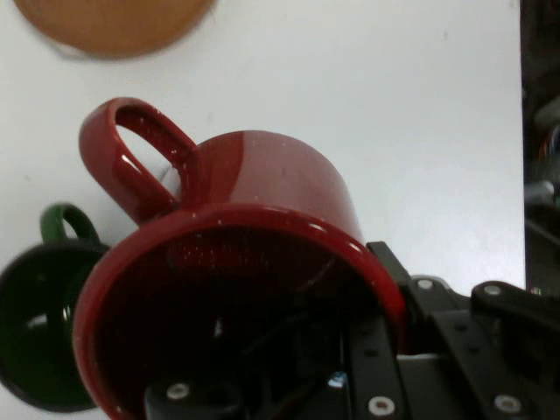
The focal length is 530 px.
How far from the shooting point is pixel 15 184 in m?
0.361

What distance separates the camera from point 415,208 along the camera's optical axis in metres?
0.355

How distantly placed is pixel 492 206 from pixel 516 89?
80 mm

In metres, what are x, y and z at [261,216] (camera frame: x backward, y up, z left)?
(-0.131, -0.002, 0.005)

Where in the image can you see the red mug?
[254, 219]

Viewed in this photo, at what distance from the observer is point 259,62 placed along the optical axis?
1.191 ft

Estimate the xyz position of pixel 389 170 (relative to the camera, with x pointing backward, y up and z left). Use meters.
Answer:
(-0.356, 0.026, -0.073)

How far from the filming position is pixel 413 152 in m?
0.357

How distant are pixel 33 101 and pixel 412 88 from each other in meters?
0.258

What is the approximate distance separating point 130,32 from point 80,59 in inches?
1.73

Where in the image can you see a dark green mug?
(38, 346)

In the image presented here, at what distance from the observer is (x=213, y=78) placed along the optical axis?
1.190ft

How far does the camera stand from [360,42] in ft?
1.188

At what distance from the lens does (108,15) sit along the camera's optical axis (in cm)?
35.0

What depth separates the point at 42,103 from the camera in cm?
36.5
